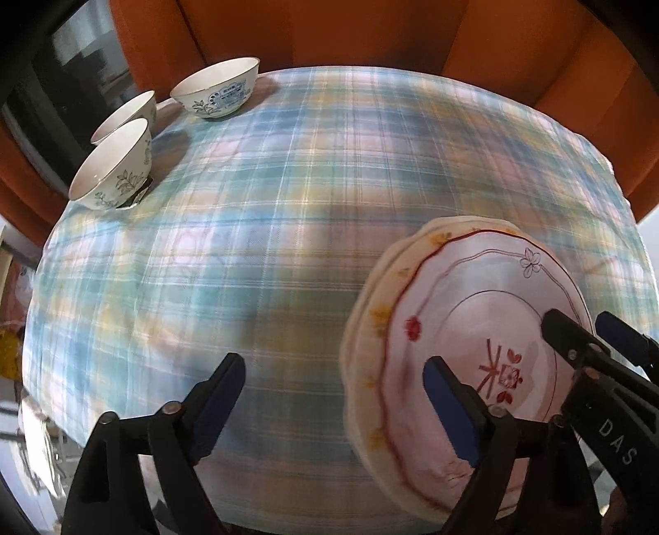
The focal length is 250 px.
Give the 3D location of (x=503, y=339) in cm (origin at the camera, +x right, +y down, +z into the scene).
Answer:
(11.4, 3.5, 13.9)

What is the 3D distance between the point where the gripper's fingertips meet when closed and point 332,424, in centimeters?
5.7

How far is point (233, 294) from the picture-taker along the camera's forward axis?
7.10 inches

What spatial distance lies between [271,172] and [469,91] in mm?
383

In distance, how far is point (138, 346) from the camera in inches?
6.46

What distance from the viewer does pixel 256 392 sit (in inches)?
6.12

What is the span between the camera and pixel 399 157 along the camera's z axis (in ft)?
0.756

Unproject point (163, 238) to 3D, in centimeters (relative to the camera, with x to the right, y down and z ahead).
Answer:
(-16.1, -4.7, 20.0)

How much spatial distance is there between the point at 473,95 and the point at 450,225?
1.192 feet

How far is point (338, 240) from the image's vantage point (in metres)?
0.195

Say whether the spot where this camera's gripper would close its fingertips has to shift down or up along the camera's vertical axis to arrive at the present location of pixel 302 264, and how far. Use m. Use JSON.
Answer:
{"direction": "up", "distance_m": 0.052}

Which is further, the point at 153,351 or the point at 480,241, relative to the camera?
the point at 153,351

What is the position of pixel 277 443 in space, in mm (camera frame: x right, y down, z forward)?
(-36, 103, 143)

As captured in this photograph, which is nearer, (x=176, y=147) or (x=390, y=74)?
(x=176, y=147)

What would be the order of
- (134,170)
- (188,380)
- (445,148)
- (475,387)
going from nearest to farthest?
(475,387) < (188,380) < (134,170) < (445,148)

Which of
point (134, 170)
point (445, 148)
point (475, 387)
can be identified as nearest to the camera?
point (475, 387)

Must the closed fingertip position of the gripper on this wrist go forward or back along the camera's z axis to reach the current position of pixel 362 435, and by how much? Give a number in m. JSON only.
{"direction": "back", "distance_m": 0.020}

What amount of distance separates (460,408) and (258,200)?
0.214m

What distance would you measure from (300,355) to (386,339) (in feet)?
0.219

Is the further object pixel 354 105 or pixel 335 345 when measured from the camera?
pixel 354 105

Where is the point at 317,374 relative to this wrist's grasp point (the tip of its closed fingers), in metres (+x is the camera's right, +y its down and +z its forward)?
(-0.010, 0.022, 0.030)

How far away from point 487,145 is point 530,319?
242 mm

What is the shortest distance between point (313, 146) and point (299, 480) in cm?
29.7

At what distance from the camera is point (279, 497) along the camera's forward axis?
12.7 cm

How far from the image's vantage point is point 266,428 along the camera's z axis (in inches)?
5.78

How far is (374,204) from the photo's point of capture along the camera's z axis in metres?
0.208

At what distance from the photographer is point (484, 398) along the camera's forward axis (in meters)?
0.126
